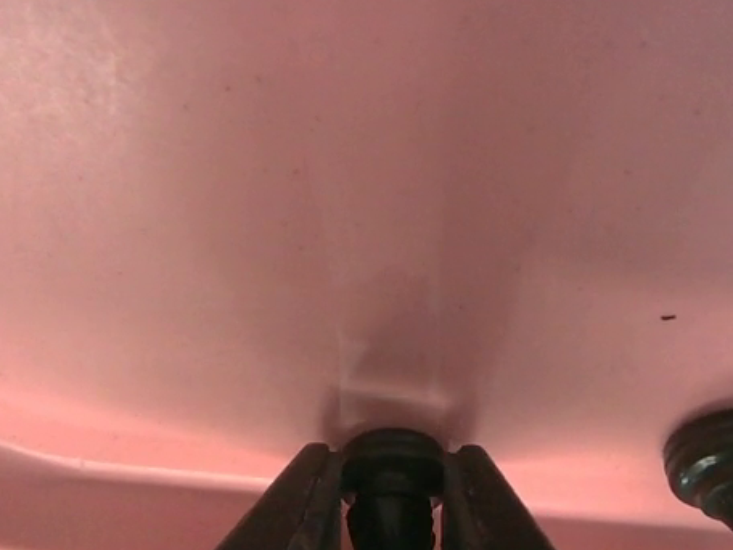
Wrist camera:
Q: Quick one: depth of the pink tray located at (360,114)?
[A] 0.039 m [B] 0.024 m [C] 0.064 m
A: [C] 0.064 m
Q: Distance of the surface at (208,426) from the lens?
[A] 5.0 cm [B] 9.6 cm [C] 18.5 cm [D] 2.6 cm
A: [B] 9.6 cm
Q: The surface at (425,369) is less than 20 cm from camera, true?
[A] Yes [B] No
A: [A] Yes
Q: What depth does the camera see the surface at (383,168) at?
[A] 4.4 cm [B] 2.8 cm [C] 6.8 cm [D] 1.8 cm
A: [C] 6.8 cm
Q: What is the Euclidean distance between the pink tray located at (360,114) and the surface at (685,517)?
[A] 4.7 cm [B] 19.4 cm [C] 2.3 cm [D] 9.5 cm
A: [D] 9.5 cm
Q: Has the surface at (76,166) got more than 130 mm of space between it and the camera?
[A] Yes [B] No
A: [B] No
